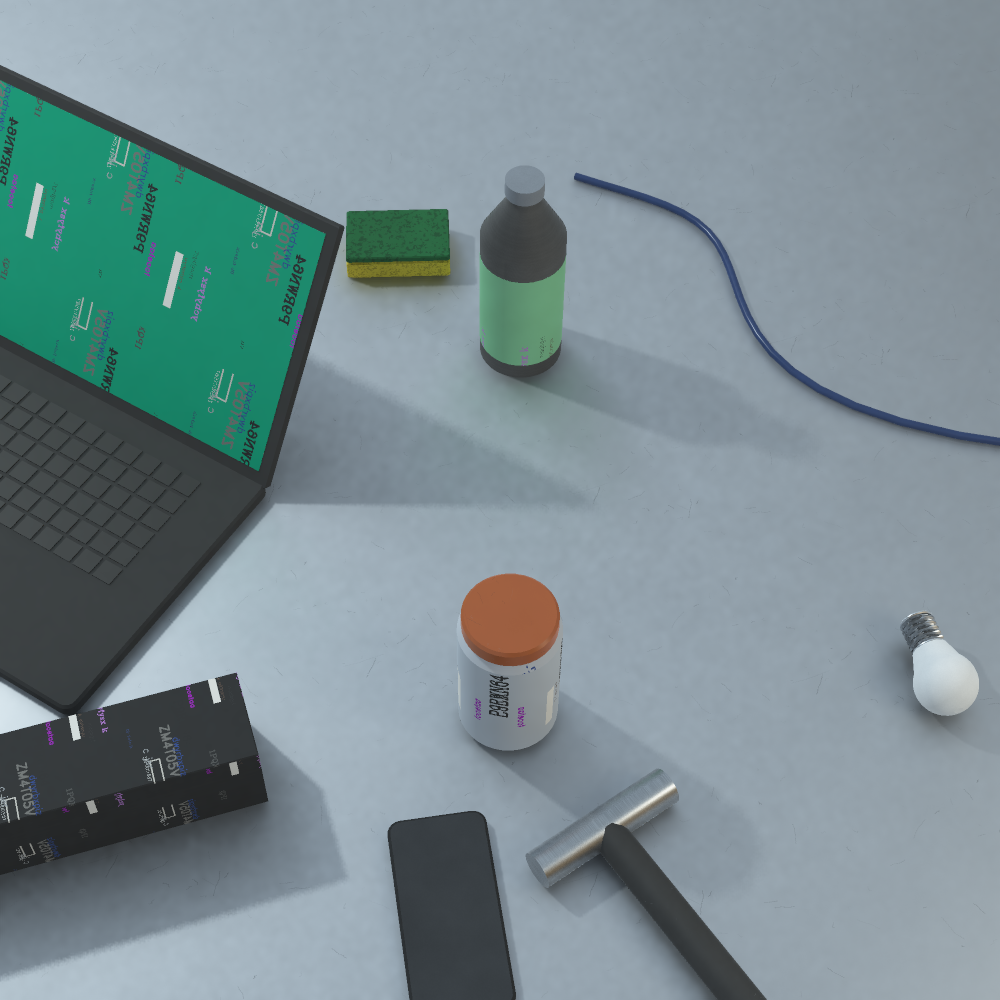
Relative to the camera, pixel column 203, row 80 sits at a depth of 1.7 m.
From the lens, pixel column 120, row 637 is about 1.3 m away.
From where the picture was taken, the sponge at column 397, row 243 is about 1.5 m away.
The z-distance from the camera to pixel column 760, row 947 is 1.2 m.
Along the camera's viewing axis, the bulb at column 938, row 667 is 1.3 m out.
